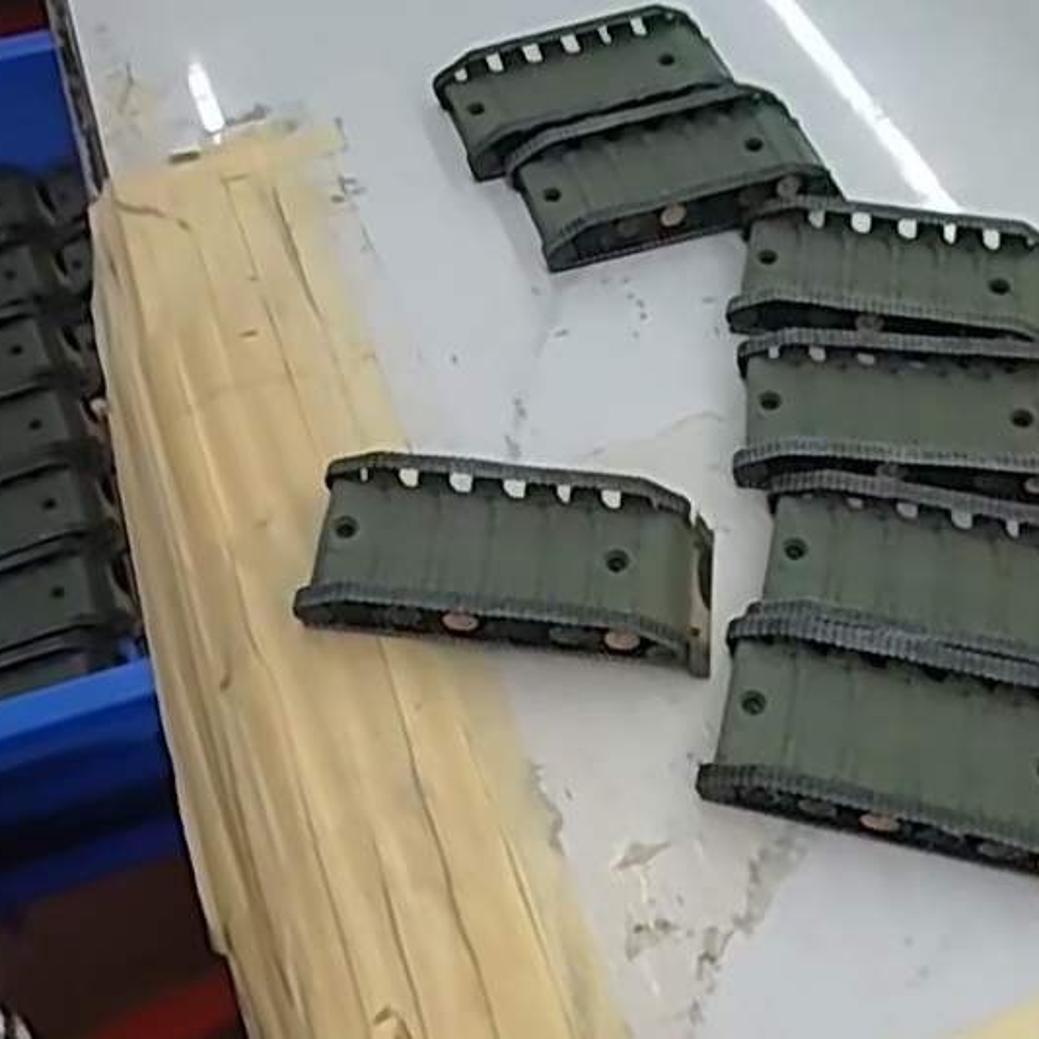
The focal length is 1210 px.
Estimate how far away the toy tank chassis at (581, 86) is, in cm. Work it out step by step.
Opposite edges: (455, 129), (699, 28)
Actual size ≈ 8.7 cm
Size in the image = √((699 - 455)² + (129 - 28)²) = 264 px
Depth = focal length · actual size / size in the image = 1210 · 8.7 / 264 = 39.9 cm
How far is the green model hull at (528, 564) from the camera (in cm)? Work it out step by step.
Opposite edges: (319, 532), (713, 585)
Actual size ≈ 9.7 cm
Size in the image = √((713 - 319)² + (585 - 532)²) = 398 px
Depth = focal length · actual size / size in the image = 1210 · 9.7 / 398 = 29.5 cm
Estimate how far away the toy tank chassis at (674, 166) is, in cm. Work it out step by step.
Opposite edges: (526, 207), (807, 136)
Actual size ≈ 9.0 cm
Size in the image = √((807 - 526)² + (207 - 136)²) = 290 px
Depth = focal length · actual size / size in the image = 1210 · 9.0 / 290 = 37.6 cm
